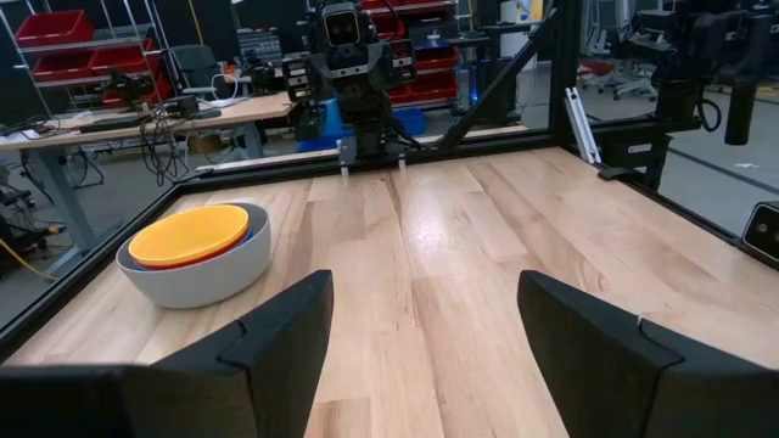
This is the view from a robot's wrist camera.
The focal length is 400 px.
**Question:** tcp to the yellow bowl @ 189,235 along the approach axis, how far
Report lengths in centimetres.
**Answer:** 30.7 centimetres.

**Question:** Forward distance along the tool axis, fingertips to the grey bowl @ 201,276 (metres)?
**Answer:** 0.250 metres.

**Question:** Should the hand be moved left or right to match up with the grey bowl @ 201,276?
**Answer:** Left.

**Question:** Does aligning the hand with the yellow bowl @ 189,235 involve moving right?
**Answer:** No.

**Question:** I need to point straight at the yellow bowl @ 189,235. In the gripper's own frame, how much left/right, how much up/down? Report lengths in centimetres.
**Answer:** 23.7 centimetres left / 10.6 centimetres down.

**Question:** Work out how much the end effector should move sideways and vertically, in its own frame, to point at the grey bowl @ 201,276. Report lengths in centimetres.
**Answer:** 20.1 centimetres left / 12.7 centimetres down.

